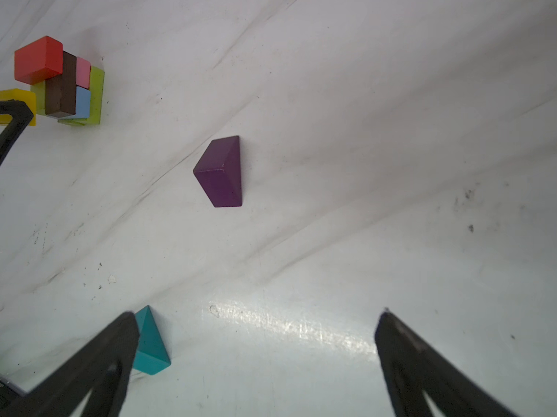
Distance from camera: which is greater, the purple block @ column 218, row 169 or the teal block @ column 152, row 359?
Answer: The teal block.
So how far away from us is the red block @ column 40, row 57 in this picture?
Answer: 0.242 metres.
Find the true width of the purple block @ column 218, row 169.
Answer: 0.037 metres.
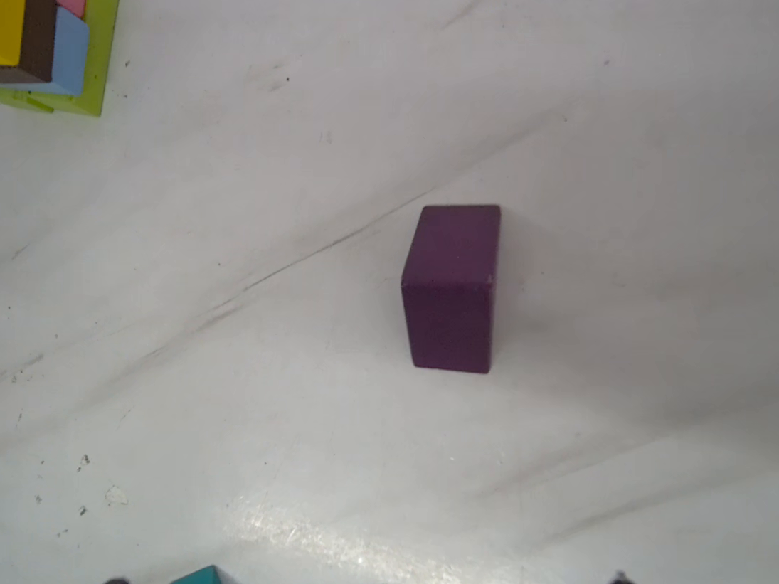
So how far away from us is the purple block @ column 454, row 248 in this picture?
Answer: 0.162 metres.
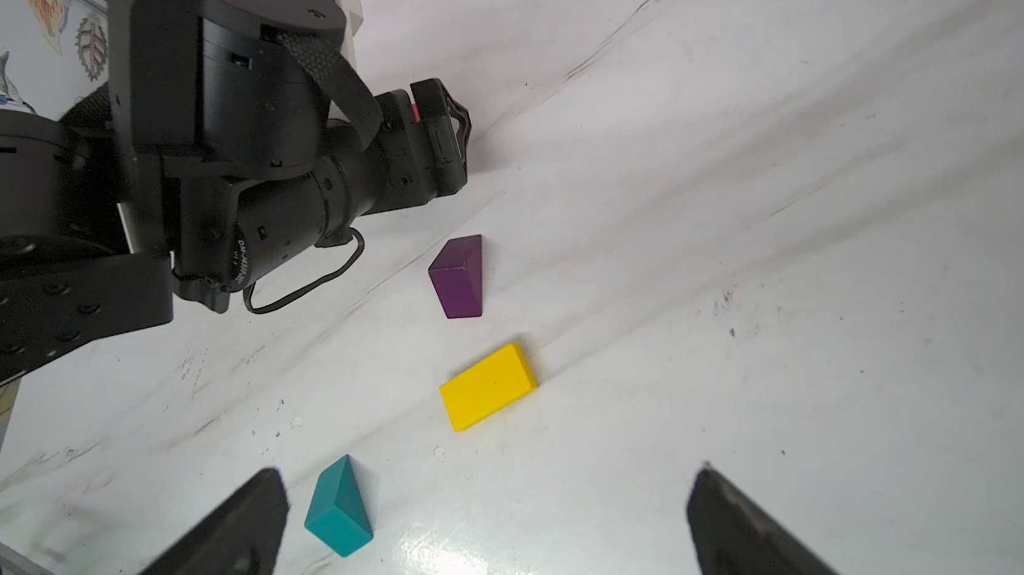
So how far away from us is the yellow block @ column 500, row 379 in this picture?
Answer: 0.267 metres.
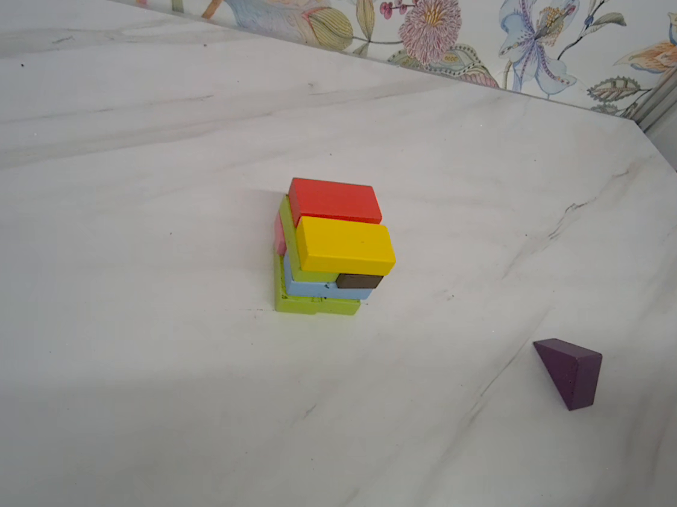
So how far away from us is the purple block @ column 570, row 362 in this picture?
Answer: 0.317 metres.
